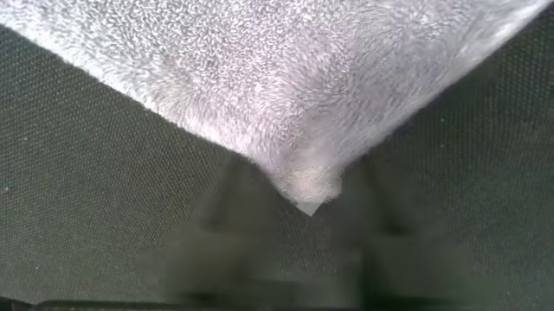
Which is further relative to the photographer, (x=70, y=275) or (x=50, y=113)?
(x=70, y=275)

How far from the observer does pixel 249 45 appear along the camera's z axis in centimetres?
9.5

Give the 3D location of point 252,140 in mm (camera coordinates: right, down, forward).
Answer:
(-9, -7, 114)

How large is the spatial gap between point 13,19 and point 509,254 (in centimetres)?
24.9

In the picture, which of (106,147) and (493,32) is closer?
(493,32)

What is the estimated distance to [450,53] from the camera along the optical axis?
0.096 meters

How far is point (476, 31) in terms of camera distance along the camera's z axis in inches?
3.67

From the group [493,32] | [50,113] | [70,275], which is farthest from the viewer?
[70,275]

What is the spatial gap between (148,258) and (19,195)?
72 millimetres

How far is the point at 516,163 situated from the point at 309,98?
103 mm

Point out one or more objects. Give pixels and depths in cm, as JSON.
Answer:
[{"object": "grey towel", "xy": [285, 77], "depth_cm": 10.1}]

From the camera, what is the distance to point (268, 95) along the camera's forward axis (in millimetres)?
105

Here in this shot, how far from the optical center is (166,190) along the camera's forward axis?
13.9cm

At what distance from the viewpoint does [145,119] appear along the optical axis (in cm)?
12.0

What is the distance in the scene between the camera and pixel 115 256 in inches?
6.47

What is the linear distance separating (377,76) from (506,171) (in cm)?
8.4

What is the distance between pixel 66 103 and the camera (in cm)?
11.7

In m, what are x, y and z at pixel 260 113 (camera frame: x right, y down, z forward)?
(-0.005, -0.017, 0.109)
